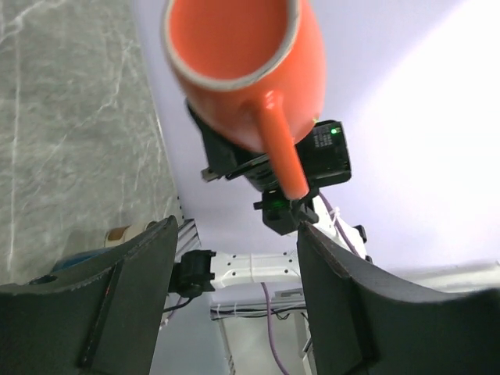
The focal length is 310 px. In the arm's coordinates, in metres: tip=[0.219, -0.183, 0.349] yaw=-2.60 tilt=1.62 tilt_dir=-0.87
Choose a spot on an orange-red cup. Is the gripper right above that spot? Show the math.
Orange-red cup: pixel (245, 58)
Where the gripper would land: left of the image
Offset right in the image ≈ -0.064 m (as if seen from straight overhead; perspective puts the point's pixel right of the landing spot)
Offset up in the image ≈ 0.031 m
Image right, in the arm's axes = (cos(yaw), sin(yaw)) = (cos(-2.60), sin(-2.60)) = (-0.857, -0.516)
Image up, in the arm's axes = (-sin(yaw), cos(yaw)) = (0.516, -0.857)
Move = offset right × image right + offset up × image up = -0.064 × (-0.857, -0.516) + 0.031 × (0.516, -0.857) = (0.071, 0.006) m
New position = tip + move = (0.219, -0.183) + (0.071, 0.006) = (0.290, -0.177) m
Distance to move = √(0.071² + 0.006²) = 0.071 m
Lined up (within 0.02 m)? 0.071 ≥ 0.02, so no
